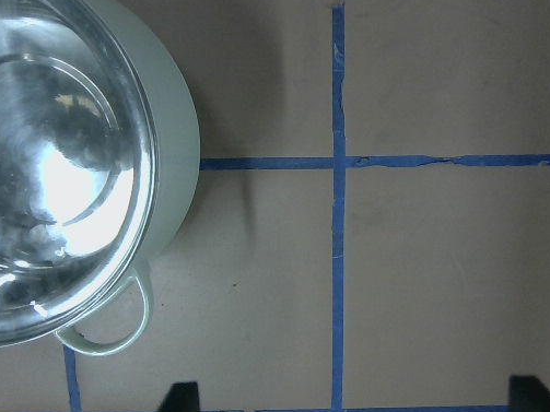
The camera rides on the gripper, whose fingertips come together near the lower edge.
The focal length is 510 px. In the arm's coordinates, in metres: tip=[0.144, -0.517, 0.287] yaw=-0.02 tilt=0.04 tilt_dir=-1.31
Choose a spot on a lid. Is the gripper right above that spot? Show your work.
Lid: pixel (56, 116)
Where the gripper would land: (324, 230)
Offset right in the image ≈ -0.200 m
Offset up in the image ≈ 0.101 m
Image right, in the arm's axes = (cos(yaw), sin(yaw)) = (cos(-0.02), sin(-0.02)) = (1.000, -0.020)
Image up, in the arm's axes = (-sin(yaw), cos(yaw)) = (0.020, 1.000)
Move = offset right · image right + offset up · image up = -0.200 · (1.000, -0.020) + 0.101 · (0.020, 1.000) = (-0.198, 0.105) m
Goal = tip + move = (0.144, -0.517) + (-0.198, 0.105) = (-0.054, -0.412) m
Length of the move = √((-0.198)² + 0.105²) = 0.224 m
Lined up (within 0.02 m)? 0.224 ≥ 0.02, so no
